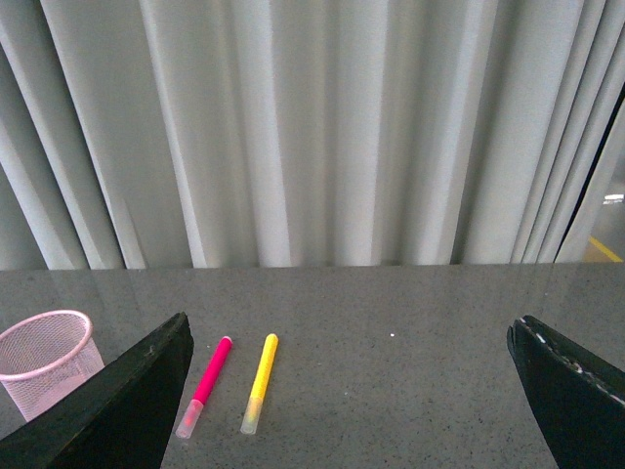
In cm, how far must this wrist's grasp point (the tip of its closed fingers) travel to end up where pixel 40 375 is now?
35.5

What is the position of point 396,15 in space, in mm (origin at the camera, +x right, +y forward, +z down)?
(102, 469, -272)

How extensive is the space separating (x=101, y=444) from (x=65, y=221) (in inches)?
26.65

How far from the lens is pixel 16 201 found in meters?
0.64

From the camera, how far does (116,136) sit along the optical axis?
0.56 meters

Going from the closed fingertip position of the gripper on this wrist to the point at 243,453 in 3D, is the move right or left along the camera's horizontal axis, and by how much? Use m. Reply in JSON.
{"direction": "left", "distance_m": 0.075}

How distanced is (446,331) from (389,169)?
0.25 meters

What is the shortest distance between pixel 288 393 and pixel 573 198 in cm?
51.3

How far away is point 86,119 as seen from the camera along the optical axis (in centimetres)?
52.1

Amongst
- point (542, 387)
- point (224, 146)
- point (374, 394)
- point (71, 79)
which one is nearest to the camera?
point (542, 387)

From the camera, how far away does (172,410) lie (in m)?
0.09

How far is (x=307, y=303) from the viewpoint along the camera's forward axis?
1.899 feet

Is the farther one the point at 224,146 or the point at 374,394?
the point at 224,146

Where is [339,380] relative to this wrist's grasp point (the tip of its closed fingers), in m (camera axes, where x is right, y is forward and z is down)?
(0.023, 0.347, 0.140)

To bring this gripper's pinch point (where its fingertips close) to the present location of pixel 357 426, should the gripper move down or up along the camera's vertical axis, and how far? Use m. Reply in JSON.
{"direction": "down", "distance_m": 0.169}

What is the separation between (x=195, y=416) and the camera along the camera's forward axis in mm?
401

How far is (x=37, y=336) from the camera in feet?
1.32

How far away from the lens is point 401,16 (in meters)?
0.49

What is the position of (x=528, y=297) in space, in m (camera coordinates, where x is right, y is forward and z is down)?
(0.323, 0.577, 0.087)

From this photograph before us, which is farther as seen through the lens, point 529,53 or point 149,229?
point 149,229

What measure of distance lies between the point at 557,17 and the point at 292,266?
0.50 meters

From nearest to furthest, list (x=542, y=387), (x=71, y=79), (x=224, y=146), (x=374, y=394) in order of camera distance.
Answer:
(x=542, y=387) < (x=374, y=394) < (x=71, y=79) < (x=224, y=146)

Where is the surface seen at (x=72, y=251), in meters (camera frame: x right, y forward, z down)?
(-0.412, 0.661, 0.021)

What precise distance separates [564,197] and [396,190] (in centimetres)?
25.6

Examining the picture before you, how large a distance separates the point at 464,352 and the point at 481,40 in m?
0.39

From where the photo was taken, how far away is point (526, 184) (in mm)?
573

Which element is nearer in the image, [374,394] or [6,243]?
[374,394]
